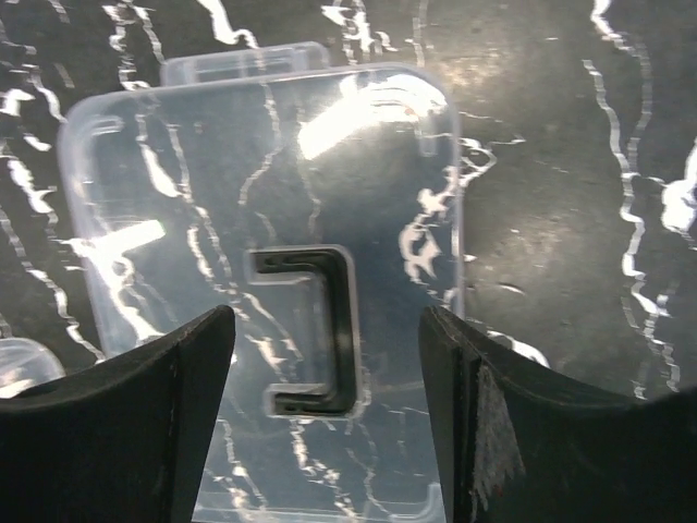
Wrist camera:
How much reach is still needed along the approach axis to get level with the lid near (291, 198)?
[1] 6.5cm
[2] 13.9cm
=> [1]
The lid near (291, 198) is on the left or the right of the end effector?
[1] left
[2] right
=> [1]
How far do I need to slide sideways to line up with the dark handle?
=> Right 0.1cm
